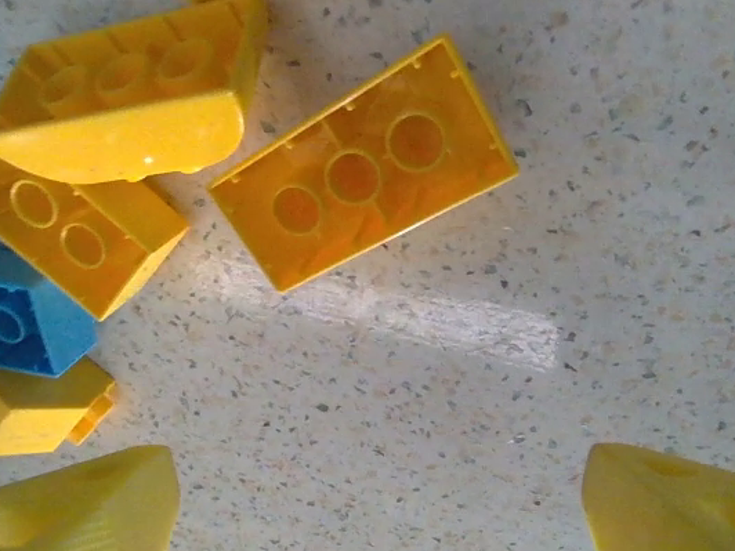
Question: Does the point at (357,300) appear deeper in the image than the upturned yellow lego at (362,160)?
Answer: Yes.

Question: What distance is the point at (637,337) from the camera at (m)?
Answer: Roughly 0.144 m.

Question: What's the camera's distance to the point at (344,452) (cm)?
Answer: Roughly 18.4 cm.

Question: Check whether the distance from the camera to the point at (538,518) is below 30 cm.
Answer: Yes.

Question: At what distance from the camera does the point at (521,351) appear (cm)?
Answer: Roughly 15.3 cm.

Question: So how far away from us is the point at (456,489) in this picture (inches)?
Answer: Roughly 7.1 in.

